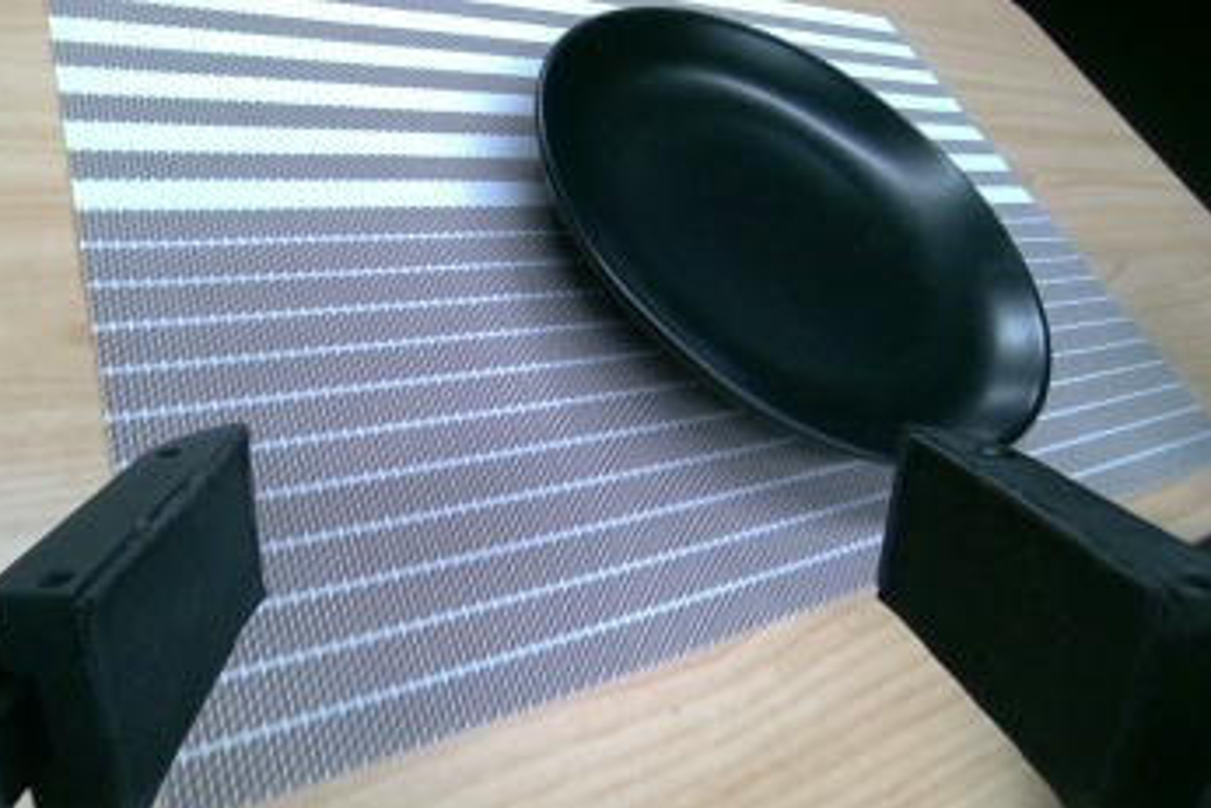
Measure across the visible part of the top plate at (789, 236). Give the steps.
True size ≈ 20.5 cm
Opposite edges: (554, 47), (1027, 425)
Size in pixels = √((1027 - 554)² + (425 - 47)²) = 605 px
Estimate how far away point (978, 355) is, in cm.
27.9
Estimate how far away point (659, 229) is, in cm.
26.7
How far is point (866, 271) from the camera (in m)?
0.299
